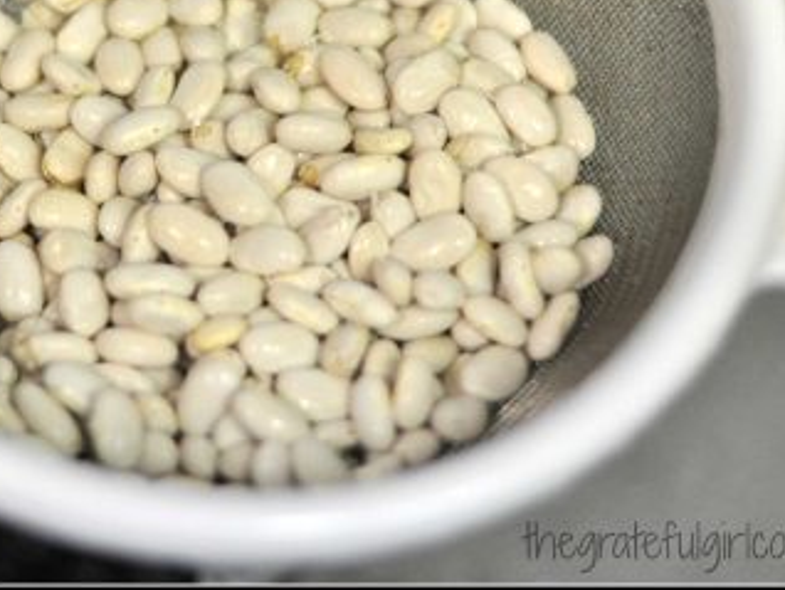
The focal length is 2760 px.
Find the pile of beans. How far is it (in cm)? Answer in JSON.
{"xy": [243, 201], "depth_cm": 35.6}
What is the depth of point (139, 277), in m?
0.350
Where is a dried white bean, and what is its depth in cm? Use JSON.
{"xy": [151, 282], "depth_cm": 35.0}
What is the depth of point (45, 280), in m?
0.360
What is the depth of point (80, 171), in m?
0.368
